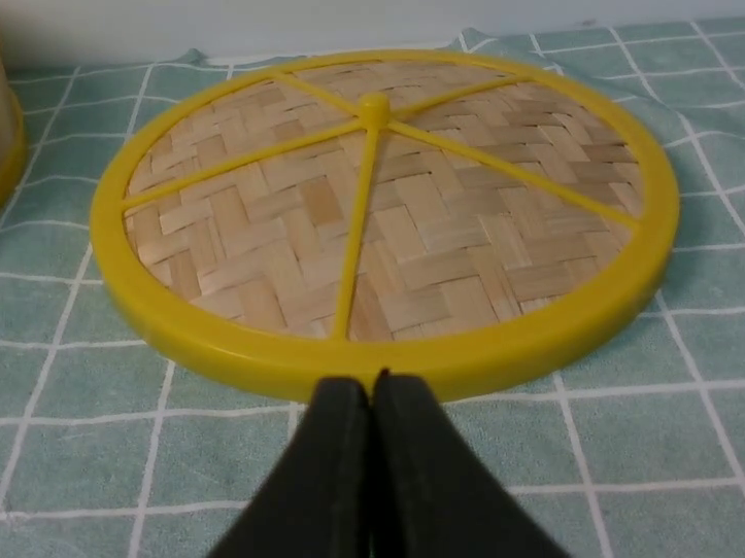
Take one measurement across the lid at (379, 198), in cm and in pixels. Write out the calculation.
True span ≈ 23.5 cm
Opposite edges: (121, 213), (673, 183)
Span in the image = √((673 - 121)² + (213 - 183)²) = 553 px
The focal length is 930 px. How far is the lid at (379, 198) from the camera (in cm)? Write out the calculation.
Distance = focal length · true span / span in the image = 930 · 23.5 / 553 = 39.5 cm
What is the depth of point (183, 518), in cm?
29.0
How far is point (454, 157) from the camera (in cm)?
41.1
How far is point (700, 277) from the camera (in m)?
0.366
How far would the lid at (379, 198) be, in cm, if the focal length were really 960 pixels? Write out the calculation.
Distance = focal length · true span / span in the image = 960 · 23.5 / 553 = 40.8 cm
